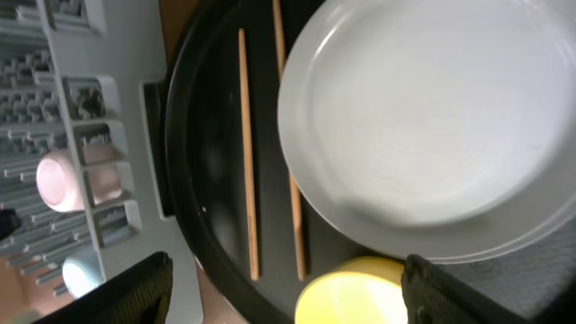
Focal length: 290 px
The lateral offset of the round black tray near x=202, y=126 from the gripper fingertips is 9 centimeters to the left.
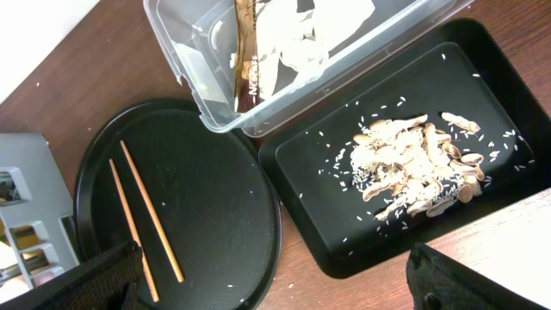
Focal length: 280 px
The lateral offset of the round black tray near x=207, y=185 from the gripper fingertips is 10 centimeters to the left.
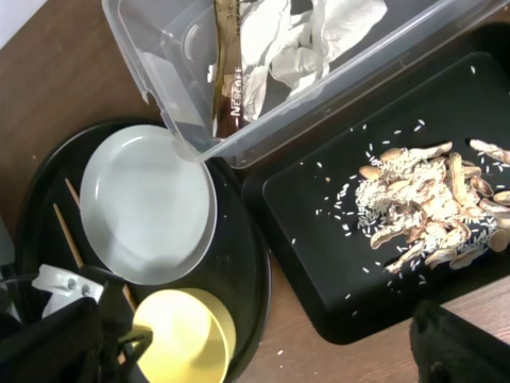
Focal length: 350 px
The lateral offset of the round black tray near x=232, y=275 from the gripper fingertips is 3 centimeters to the left.
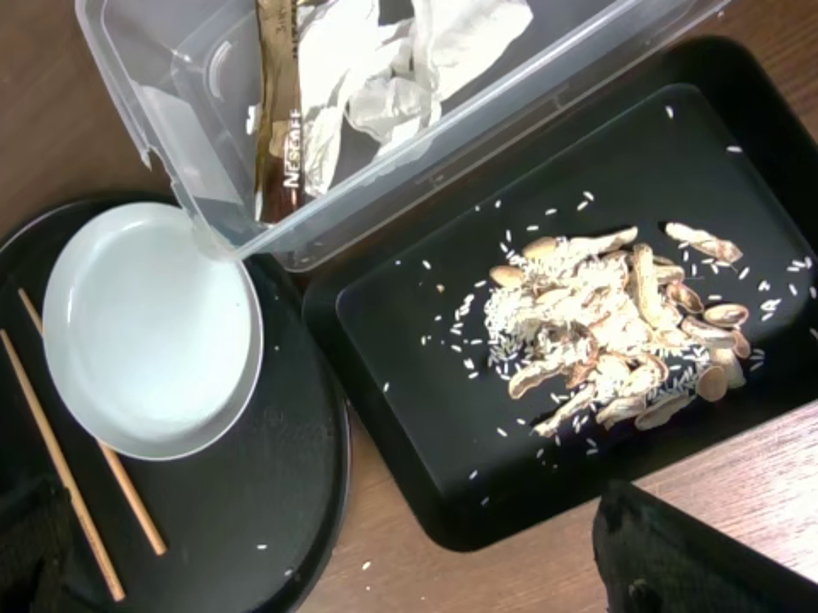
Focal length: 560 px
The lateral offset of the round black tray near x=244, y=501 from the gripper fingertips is 6 centimeters to the left.
